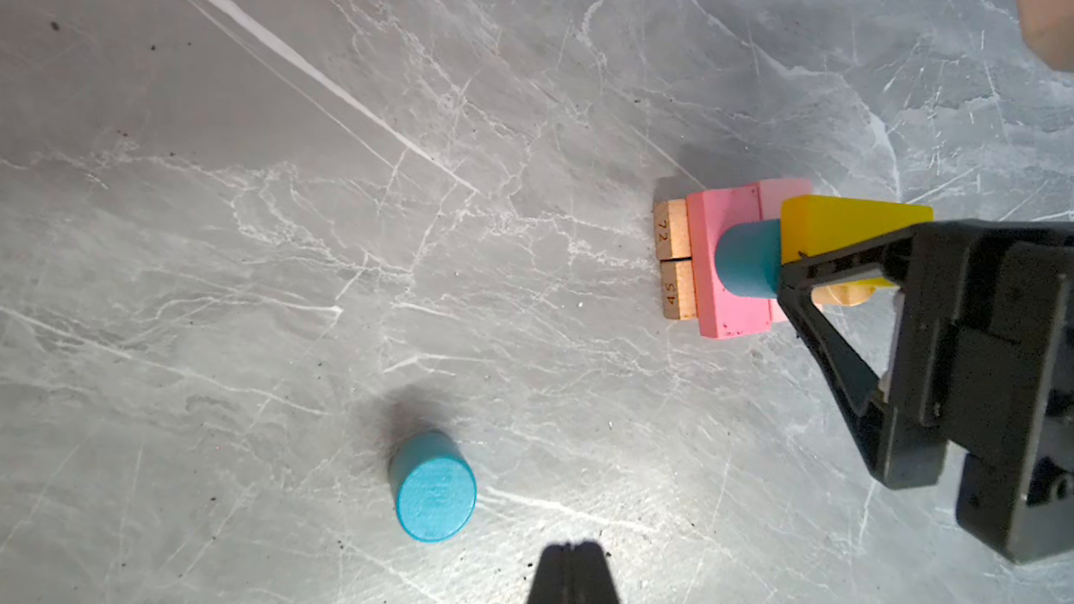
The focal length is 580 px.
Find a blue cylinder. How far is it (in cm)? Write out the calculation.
Position in the image: (435, 490)
Endpoints: (394, 494), (474, 478)
Apparent span = sqrt((474 - 394)^2 + (494 - 478)^2) = 82 px
Physical span ≈ 2.8 cm
Distance from the camera = focal length * physical span / apparent span = 580 * 2.8 / 82 = 19.8 cm
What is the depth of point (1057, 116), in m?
0.38
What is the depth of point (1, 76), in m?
0.19
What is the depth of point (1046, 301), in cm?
11.7
